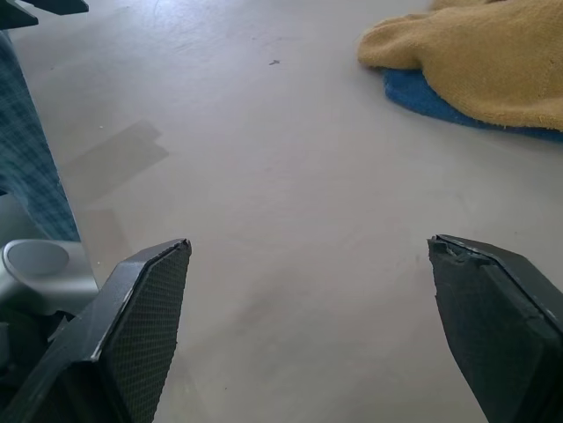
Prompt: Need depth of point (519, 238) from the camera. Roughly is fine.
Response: Approx. 15 cm.

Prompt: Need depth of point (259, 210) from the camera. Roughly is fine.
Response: Approx. 18 cm.

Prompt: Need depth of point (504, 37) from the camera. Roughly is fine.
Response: Approx. 18 cm.

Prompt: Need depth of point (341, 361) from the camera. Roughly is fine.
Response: Approx. 13 cm.

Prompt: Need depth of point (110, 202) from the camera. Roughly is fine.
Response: Approx. 21 cm.

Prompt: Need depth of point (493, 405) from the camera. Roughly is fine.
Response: Approx. 7 cm.

